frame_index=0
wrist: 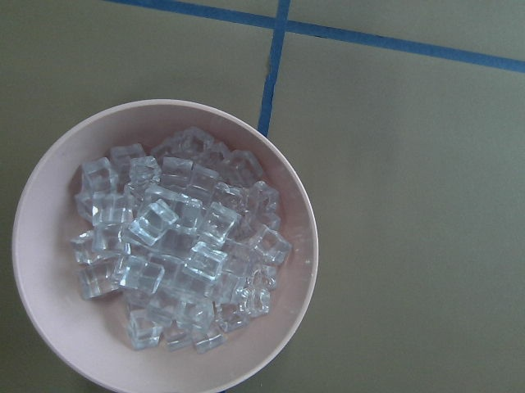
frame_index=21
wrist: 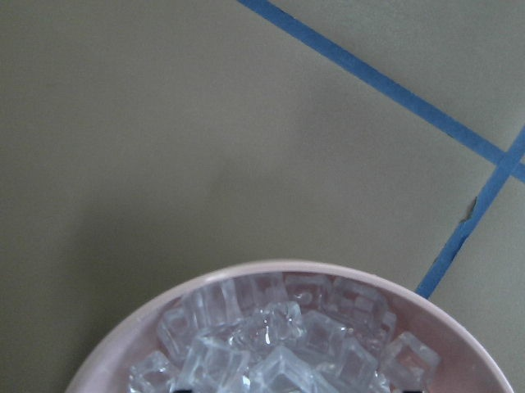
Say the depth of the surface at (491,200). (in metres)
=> approximately 0.241 metres
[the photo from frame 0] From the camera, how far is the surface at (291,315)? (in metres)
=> approximately 0.270 metres
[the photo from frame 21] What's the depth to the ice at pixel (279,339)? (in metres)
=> approximately 0.189 metres
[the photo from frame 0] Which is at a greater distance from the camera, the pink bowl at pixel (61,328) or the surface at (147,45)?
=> the surface at (147,45)
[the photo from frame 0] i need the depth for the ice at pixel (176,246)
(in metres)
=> approximately 0.288 metres
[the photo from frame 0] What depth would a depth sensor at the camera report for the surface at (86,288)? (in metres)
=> approximately 0.297 metres
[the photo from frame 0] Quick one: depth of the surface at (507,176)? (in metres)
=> approximately 0.346 metres
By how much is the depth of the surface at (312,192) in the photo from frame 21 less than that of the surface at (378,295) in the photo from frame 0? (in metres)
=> 0.110 metres
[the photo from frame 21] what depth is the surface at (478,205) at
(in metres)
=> approximately 0.241 metres
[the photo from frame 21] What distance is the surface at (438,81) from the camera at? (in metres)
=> approximately 0.237 metres
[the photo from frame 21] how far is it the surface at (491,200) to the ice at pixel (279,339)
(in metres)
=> approximately 0.163 metres
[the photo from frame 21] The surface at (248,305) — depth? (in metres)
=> approximately 0.191 metres
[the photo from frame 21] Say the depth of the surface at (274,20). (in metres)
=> approximately 0.234 metres
